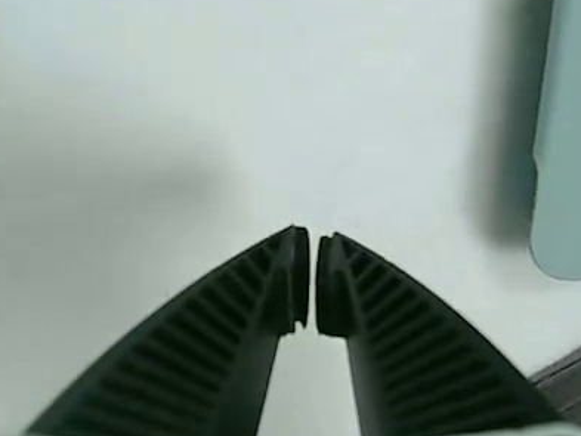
Input: depth check: the point at (132, 46) vs the point at (305, 204), which is farther
Output: The point at (305, 204)
Input: So how far away from us is the point at (311, 77) in this picture?
Output: 152 millimetres
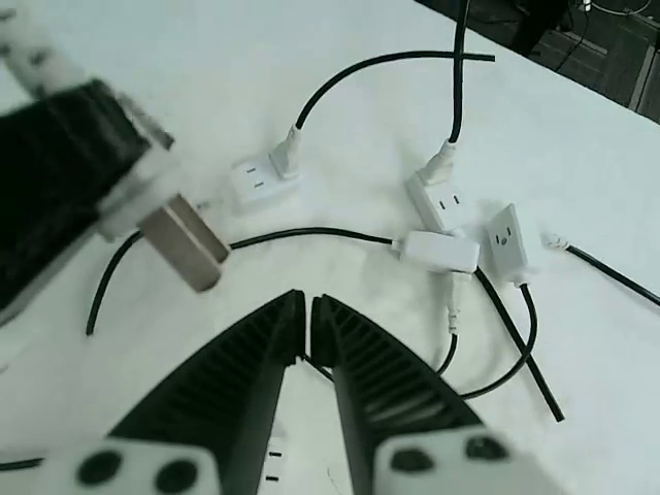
Input: depth check: the point at (594, 218) vs the point at (333, 401), which is farther
Output: The point at (594, 218)
Input: So how far away from us is the point at (83, 53) in this picture?
Output: 390 millimetres
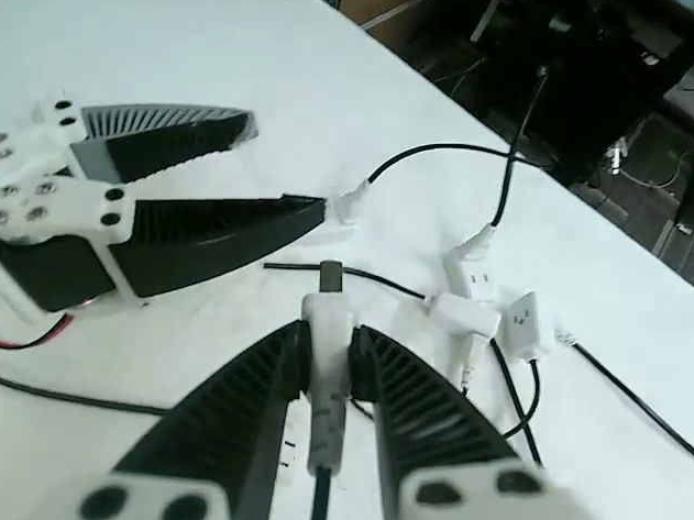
Input: depth check: the point at (444, 219) vs the point at (513, 424), which is farther
Output: The point at (444, 219)
Input: So how far away from us is the point at (57, 298) in this picture?
Output: 162 millimetres
